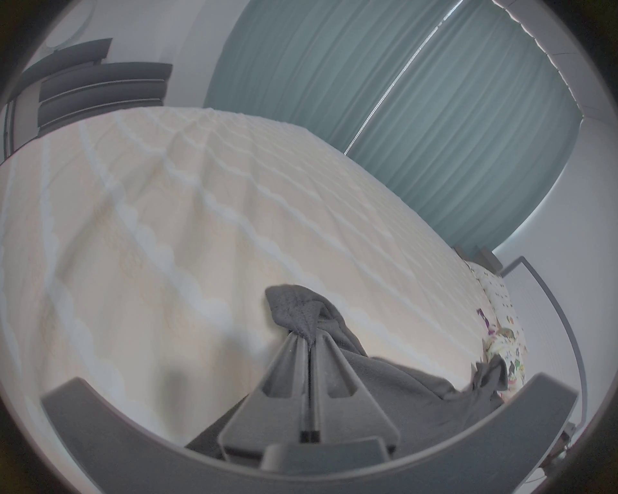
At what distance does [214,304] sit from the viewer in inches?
3.84

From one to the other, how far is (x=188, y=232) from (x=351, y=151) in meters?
1.407

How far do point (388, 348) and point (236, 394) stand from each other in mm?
145

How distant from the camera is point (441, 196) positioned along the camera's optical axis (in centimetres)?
113.2

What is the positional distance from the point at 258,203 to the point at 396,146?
1359mm

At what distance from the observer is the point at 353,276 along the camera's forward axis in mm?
191

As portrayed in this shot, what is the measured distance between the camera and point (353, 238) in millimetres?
255

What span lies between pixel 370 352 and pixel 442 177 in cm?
152.0

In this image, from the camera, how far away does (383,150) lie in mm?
1121

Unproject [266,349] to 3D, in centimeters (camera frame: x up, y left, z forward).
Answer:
(-6.5, 2.6, 9.6)

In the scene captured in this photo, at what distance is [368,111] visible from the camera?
3.298 ft

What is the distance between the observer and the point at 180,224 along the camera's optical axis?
119 millimetres

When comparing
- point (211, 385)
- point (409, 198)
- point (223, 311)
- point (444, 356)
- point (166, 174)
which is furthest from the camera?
point (409, 198)

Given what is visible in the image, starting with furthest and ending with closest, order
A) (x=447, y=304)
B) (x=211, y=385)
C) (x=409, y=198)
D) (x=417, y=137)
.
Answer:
1. (x=409, y=198)
2. (x=417, y=137)
3. (x=447, y=304)
4. (x=211, y=385)

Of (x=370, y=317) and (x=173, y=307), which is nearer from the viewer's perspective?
(x=173, y=307)

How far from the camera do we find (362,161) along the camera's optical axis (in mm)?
1225

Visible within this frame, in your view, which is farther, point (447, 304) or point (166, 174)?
point (447, 304)

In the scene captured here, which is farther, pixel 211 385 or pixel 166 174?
pixel 166 174

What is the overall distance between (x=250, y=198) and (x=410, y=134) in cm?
140.1

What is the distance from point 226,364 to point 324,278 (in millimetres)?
114

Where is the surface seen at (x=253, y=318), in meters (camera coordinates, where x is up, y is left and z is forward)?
(-0.048, 0.037, 0.105)

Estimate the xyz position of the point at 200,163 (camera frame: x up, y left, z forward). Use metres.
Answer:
(0.111, 0.141, 0.183)

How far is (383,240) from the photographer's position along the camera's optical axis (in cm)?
31.3
